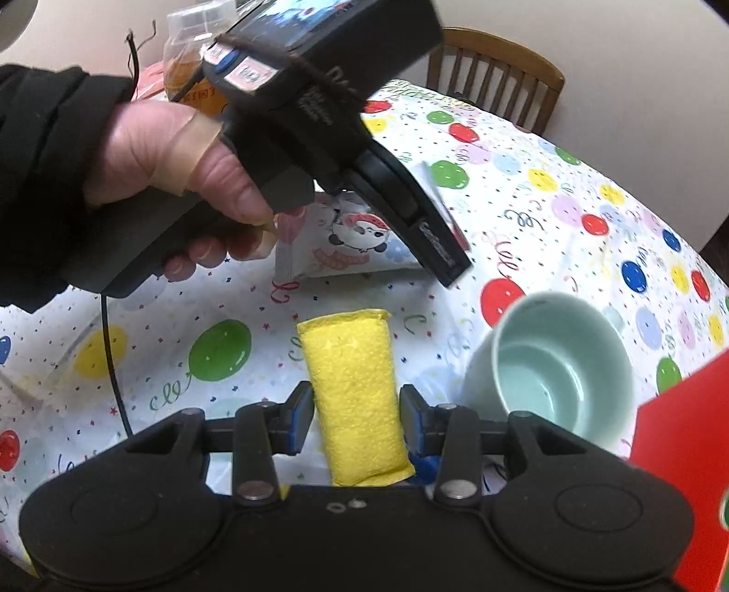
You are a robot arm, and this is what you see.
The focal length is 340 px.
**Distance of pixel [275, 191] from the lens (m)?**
0.148 meters

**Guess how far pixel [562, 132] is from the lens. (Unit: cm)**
88.3 centimeters

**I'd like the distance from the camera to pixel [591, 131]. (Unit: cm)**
81.8 centimeters

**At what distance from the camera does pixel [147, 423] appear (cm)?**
17.5 centimeters

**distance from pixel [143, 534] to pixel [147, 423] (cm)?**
17.8 centimeters

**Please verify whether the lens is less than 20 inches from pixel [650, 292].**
Yes

